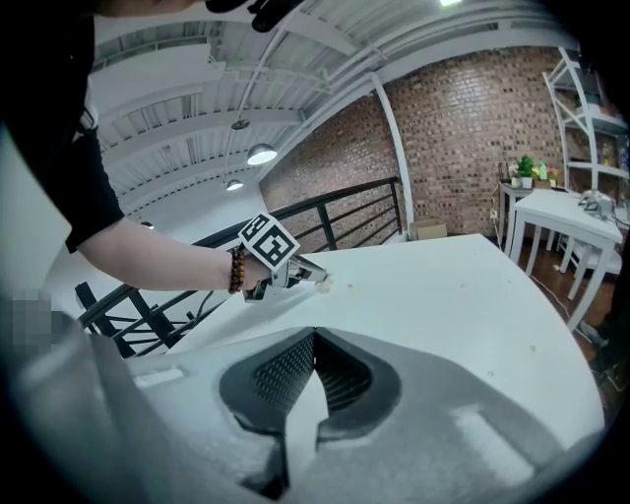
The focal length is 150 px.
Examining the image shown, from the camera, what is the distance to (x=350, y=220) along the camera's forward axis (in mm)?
3278

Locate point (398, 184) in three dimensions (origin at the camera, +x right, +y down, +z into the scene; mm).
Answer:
(1332, -1135, 2076)

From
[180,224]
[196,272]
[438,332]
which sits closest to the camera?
[438,332]

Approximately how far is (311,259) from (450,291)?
0.44 metres

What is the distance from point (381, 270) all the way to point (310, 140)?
375.8 cm

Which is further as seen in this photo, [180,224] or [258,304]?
[180,224]

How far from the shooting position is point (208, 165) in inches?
137.94

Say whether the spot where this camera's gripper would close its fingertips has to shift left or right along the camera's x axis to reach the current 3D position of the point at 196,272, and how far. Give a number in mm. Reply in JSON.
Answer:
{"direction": "left", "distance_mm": 184}

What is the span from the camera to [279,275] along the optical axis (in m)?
0.26

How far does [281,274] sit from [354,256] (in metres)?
0.29

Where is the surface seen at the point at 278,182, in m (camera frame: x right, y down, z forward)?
(-1.281, -2.552, 4.841)

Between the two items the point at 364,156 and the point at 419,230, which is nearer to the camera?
the point at 419,230

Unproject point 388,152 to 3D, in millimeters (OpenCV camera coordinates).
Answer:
(1148, -1617, 1923)

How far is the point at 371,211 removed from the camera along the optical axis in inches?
108.38

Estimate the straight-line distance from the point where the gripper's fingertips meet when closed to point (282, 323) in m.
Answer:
0.22

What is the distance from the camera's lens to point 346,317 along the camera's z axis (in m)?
0.26

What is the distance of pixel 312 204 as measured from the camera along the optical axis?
111.1 cm

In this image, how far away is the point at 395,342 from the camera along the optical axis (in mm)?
181

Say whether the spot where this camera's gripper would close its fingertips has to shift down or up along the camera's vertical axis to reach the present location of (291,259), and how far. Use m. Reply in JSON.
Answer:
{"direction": "up", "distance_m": 0.046}

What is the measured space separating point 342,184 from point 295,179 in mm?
1676

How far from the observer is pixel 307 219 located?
14.861ft

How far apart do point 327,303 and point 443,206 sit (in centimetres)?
241.0

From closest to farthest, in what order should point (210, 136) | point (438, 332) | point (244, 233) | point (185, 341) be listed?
point (438, 332) → point (244, 233) → point (185, 341) → point (210, 136)

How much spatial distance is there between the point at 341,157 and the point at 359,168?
49.6 cm

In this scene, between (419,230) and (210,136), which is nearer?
(419,230)

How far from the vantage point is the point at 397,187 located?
2.11 metres

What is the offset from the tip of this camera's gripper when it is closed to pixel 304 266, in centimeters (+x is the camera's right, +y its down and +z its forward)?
(-1.4, -3.1, 19.6)
